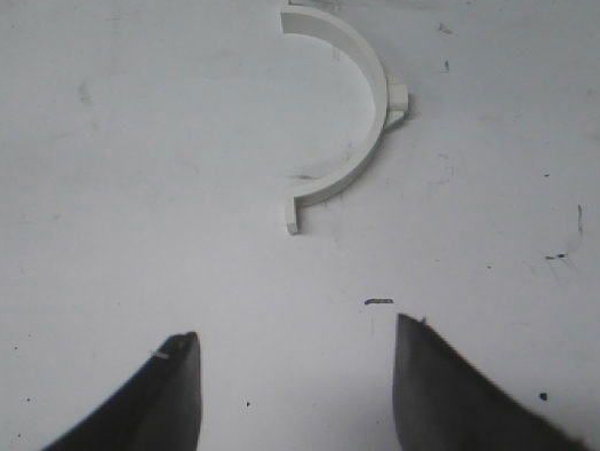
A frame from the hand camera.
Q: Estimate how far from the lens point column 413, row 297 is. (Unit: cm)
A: Approximately 30.4 cm.
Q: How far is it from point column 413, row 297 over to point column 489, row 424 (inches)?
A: Approximately 9.0 in.
